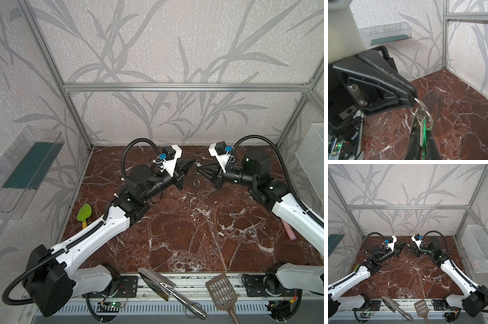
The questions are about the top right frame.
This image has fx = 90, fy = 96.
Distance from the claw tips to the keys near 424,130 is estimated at 15 millimetres.
